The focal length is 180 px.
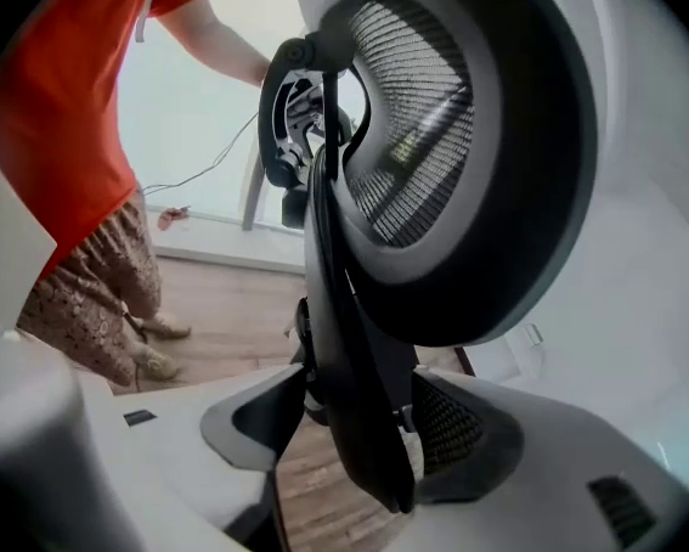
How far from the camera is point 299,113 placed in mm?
241

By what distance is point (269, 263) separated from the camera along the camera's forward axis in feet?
3.929

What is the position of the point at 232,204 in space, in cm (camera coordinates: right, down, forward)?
(-76.7, -47.6, 110.4)

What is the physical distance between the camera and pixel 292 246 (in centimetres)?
138.1

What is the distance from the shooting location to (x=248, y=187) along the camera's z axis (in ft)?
3.390

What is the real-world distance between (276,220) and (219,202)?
1.455 feet

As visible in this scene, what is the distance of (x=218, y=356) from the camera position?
0.777 m

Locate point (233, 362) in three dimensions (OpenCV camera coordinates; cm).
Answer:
(-55.2, 43.3, 80.2)

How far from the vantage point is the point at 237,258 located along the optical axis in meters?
1.079

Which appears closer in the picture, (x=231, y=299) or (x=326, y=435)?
(x=326, y=435)

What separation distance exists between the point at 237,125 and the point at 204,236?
2.299 feet

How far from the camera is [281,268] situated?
126.4 centimetres

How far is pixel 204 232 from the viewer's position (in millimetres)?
1035

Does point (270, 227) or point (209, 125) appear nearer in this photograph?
point (209, 125)

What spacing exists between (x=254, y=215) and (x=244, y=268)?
361 millimetres

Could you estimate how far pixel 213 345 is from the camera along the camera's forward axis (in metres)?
0.794

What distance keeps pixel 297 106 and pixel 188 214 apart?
1.286 metres

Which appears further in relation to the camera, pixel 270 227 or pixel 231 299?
pixel 270 227

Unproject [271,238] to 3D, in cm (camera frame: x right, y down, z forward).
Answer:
(-54.5, -27.2, 130.9)

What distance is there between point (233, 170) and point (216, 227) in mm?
399

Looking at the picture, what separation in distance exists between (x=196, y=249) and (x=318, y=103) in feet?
3.686
